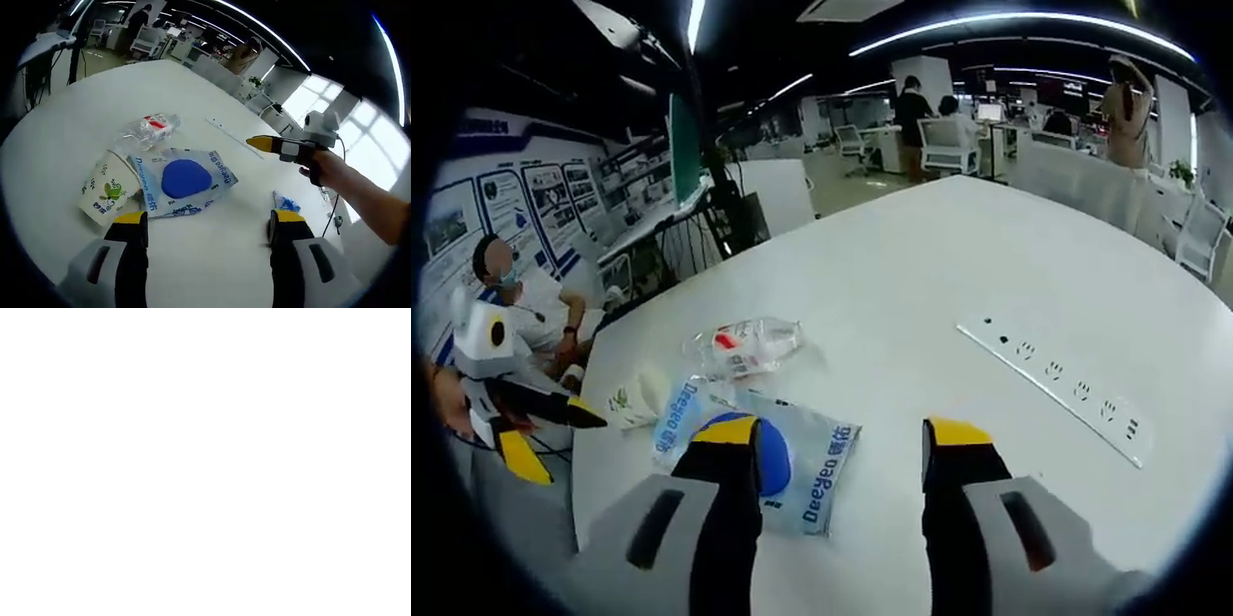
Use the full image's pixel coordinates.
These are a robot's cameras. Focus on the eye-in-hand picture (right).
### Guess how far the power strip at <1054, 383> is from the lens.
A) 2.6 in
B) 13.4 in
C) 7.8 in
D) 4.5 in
C

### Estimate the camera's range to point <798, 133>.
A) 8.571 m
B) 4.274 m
B

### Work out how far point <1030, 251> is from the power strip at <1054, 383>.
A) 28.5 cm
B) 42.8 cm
A

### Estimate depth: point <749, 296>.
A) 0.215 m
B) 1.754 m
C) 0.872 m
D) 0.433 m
D

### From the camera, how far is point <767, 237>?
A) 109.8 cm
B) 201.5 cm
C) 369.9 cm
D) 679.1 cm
B

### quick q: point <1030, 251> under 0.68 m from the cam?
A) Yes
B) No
A

